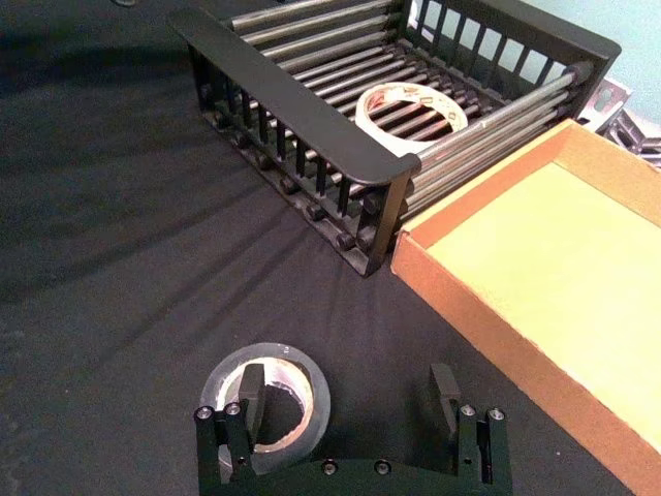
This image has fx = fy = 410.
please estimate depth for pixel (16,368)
About 0.212 m.

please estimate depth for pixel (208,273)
About 0.256 m.

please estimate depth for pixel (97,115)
About 0.350 m.

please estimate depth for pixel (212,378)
About 0.189 m.

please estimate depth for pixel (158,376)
About 0.214 m.

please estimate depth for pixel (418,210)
About 0.252 m.

